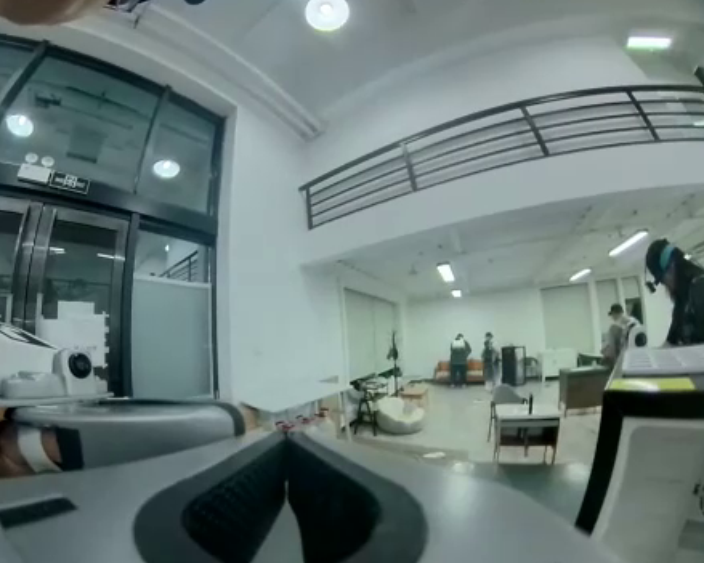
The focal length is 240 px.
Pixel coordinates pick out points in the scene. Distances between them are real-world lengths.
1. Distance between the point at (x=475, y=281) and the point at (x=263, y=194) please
528.8 centimeters
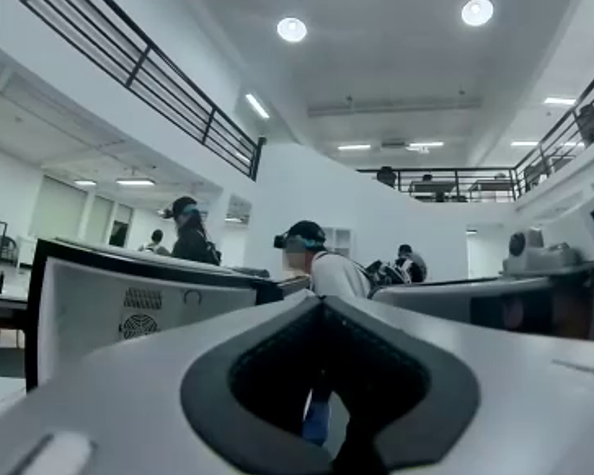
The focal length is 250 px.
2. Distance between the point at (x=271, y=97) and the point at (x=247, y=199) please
268.2 centimeters
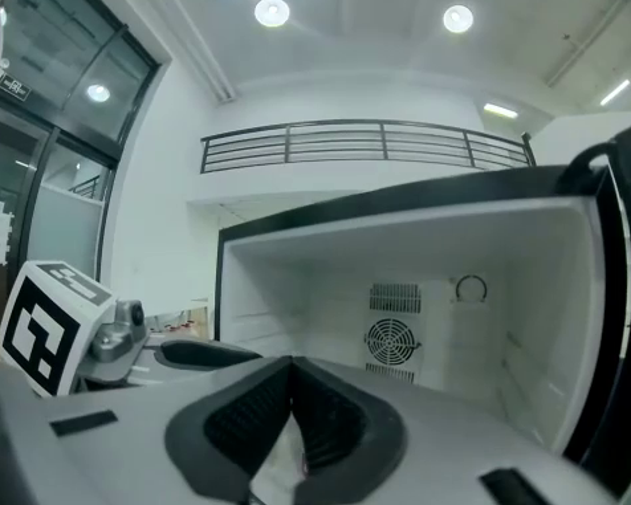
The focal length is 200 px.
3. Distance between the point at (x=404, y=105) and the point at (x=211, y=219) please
428.4 centimeters
